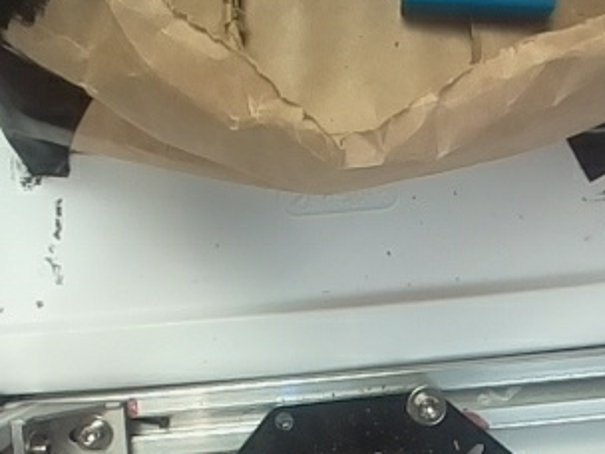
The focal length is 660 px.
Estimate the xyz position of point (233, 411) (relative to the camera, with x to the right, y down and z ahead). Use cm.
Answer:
(-3.2, 8.6, 30.1)

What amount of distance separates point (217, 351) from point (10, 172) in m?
0.13

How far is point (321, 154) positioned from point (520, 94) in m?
0.05

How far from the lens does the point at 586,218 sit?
0.30m

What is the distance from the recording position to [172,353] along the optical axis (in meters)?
0.30

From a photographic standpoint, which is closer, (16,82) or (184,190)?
(16,82)

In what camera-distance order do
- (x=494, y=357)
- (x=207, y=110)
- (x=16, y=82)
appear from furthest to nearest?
(x=494, y=357), (x=16, y=82), (x=207, y=110)

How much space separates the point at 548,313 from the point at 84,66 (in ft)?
0.73

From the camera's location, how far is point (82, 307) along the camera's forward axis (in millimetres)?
299

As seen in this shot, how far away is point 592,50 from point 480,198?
0.14 metres

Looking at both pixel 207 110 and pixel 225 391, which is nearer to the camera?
pixel 207 110

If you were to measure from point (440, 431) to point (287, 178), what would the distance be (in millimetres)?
150

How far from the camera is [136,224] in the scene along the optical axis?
0.30 m

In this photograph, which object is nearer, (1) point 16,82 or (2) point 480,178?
(1) point 16,82

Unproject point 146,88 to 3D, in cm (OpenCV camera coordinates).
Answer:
(-4.0, -3.5, 17.3)

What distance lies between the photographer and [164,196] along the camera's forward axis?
30.4 cm

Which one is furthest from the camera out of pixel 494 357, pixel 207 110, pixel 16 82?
pixel 494 357

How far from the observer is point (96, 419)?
11.50 inches

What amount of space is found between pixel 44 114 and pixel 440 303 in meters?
0.18

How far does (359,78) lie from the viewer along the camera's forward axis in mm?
298

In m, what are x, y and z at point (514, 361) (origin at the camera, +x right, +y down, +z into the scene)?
(0.097, 0.060, 0.296)

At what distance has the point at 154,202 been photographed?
0.30 m

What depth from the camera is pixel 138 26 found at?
0.552ft
